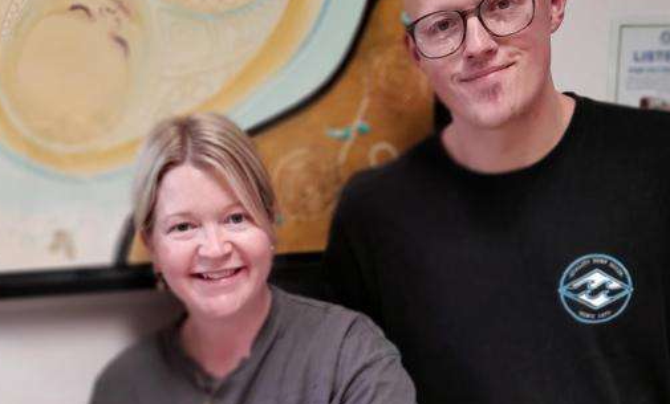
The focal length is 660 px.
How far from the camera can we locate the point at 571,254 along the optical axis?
103 centimetres

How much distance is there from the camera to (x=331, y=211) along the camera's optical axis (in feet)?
3.98

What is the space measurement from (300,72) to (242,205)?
11.1 inches

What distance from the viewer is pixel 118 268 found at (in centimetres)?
113

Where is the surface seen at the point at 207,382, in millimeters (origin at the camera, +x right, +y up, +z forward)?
(-207, -292, 1064)

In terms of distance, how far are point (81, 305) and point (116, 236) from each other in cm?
14

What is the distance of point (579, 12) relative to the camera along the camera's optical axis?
110 cm

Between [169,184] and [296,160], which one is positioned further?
[296,160]

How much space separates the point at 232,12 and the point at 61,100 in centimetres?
31

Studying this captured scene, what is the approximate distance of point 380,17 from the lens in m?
1.11

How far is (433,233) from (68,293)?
0.63 metres

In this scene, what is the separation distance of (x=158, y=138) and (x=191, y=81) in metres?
0.14

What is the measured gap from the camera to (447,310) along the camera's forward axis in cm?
107

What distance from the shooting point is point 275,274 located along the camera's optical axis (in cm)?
119

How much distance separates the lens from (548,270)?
1033 millimetres

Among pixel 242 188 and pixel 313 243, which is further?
pixel 313 243

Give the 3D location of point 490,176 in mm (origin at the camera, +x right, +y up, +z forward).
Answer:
(238, 40, 1051)

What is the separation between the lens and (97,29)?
1015 millimetres

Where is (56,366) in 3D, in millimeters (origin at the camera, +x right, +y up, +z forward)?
(-489, -289, 1128)

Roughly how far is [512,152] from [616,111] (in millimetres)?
179
